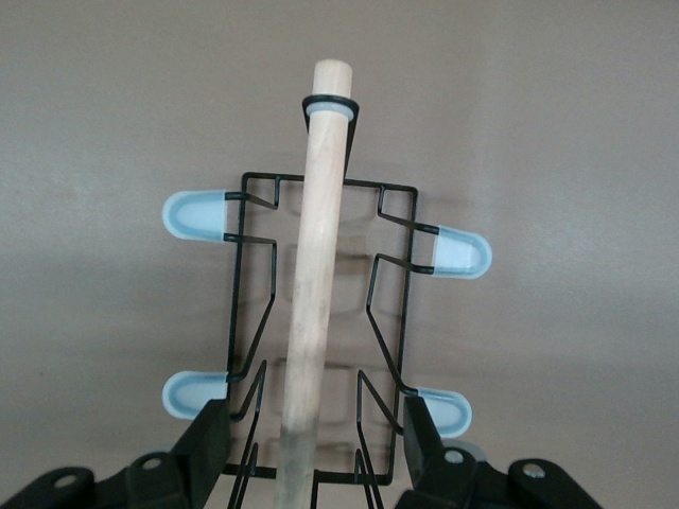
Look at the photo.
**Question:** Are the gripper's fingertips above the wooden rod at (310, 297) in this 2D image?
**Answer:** no

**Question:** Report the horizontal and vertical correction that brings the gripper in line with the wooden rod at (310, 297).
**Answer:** left: 0.1 cm; up: 5.1 cm

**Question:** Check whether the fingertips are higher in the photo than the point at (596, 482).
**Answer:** yes

